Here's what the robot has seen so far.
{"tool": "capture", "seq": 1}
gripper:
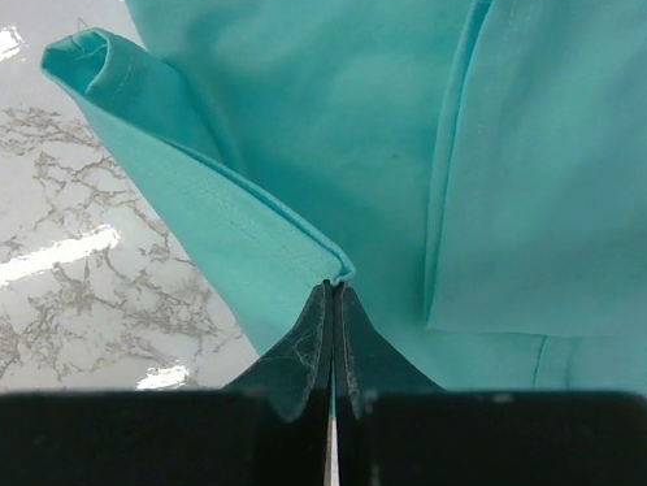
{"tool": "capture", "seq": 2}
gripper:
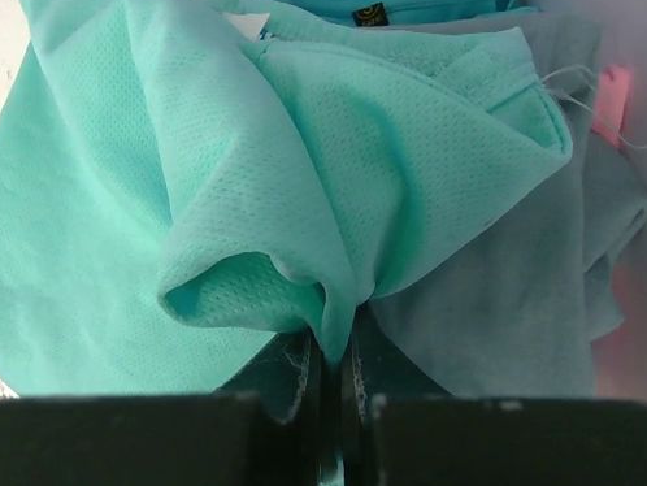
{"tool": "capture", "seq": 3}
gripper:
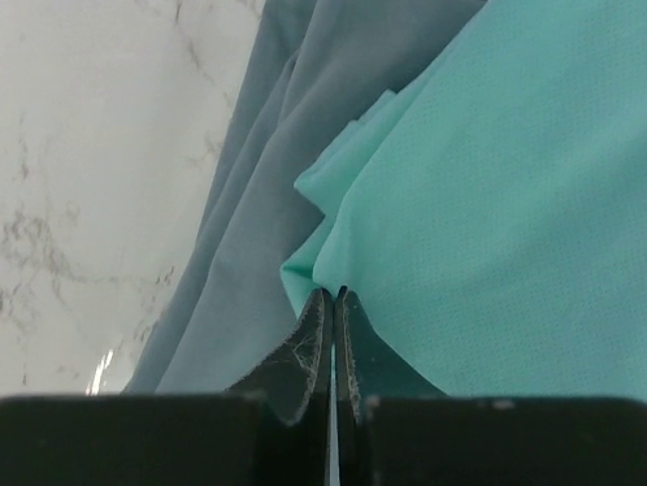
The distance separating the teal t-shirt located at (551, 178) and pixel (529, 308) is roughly 0.043 m.
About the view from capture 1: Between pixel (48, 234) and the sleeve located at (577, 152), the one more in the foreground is the sleeve located at (577, 152).
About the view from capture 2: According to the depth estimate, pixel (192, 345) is 0.148 m from the camera.
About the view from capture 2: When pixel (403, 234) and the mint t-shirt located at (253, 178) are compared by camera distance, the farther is pixel (403, 234).
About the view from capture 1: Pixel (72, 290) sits 0.291 m from the camera.
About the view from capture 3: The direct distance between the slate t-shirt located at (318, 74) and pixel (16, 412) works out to 0.146 m.
